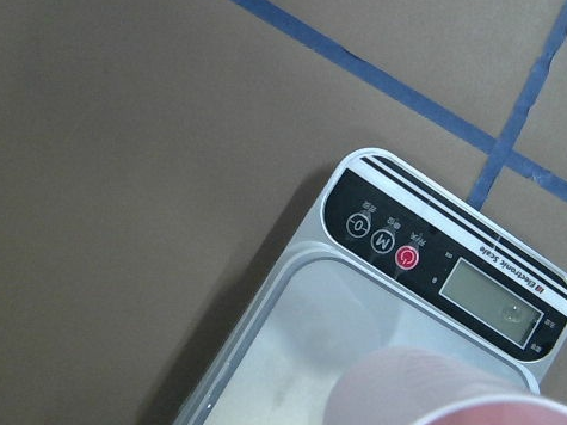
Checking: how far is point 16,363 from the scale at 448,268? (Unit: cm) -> 21.2 centimetres
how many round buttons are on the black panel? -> three
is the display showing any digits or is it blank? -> it looks blank
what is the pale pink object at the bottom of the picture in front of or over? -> it's over the lower part of the electronic scale.
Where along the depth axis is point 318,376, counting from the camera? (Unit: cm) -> 26.4 centimetres
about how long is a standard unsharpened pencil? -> a standard new pencil is about 19 cm long.
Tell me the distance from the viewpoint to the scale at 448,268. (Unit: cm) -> 27.3 centimetres
